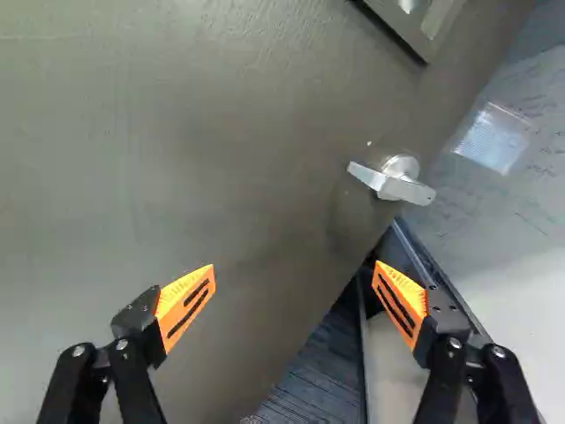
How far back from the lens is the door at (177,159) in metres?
Approximately 0.223 m.

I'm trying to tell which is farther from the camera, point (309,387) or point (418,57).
Point (309,387).

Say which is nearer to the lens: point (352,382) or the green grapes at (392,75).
No green grapes in this image.

